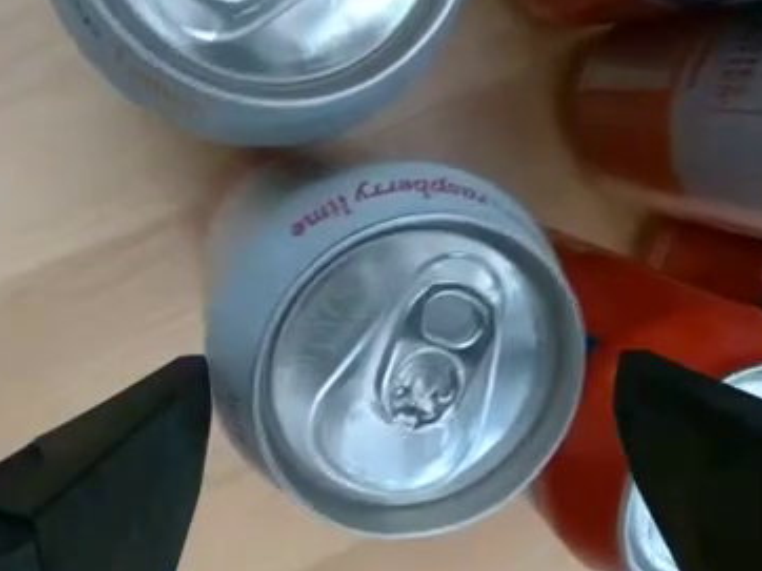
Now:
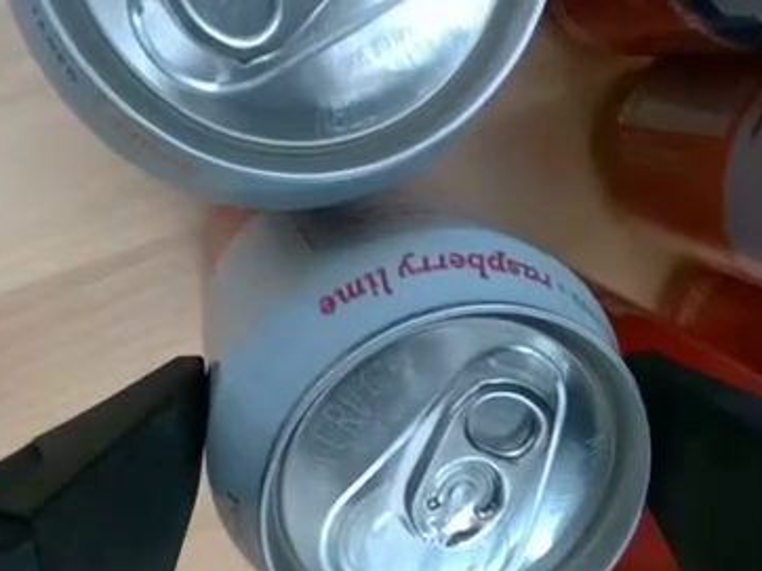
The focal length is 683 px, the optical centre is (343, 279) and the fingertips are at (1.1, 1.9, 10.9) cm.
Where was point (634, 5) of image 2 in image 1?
out of view
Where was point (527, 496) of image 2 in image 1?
[480, 382]
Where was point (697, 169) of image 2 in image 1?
[645, 121]
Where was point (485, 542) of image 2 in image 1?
[447, 425]
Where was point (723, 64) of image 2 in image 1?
[662, 25]
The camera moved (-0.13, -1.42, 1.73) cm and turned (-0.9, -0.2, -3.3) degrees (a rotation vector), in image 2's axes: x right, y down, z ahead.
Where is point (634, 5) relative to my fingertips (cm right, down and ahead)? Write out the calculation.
Match in image 1: out of view, so can't triangulate
Depth by eye ≈ 15.3 cm
Right of the camera = (x - centre x) × depth / focal length = (634 - 343) × 15.3 / 683 = 6.5 cm
Down from the camera = (y - centre y) × depth / focal length = (5 - 279) × 15.3 / 683 = -6.1 cm
Offset = (right, down, depth) - fingertips = (6.5, -6.1, 15.3) - (1.1, 1.9, 10.9) = (5.4, -8.0, 4.4) cm
Would the fingertips close on that exact spot? no
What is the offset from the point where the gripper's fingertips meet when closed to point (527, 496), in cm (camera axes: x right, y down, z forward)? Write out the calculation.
Match in image 1: (480, 382)
Lens distortion: small
Without the rotation = (480, 382) rotated by (0.9, 0.2, 3.3) degrees = (476, 379)
Shift in y = 379 - 496 = -117 px
Pixels from centre = 379 - 279 = 100 px
Depth = (focal length × move down - pixels from centre × move ahead) / shift = (683 × (-1.42) - 100 × 1.73) / (-117) = (-969.86 - 173) / (-117) = -1142.86 / (-117) = 9.8 cm
Right of the camera = (x - centre x) × depth / focal length = (527 - 343) × 9.8 / 683 = 2.6 cm
Down from the camera = (y - centre y) × depth / focal length = (496 - 279) × 9.8 / 683 = 3.1 cm
Offset = (right, down, depth) - fingertips = (2.6, 3.1, 9.8) - (1.1, 1.9, 10.9) = (1.5, 1.2, -1.1) cm
Would the fingertips close on that exact spot? yes
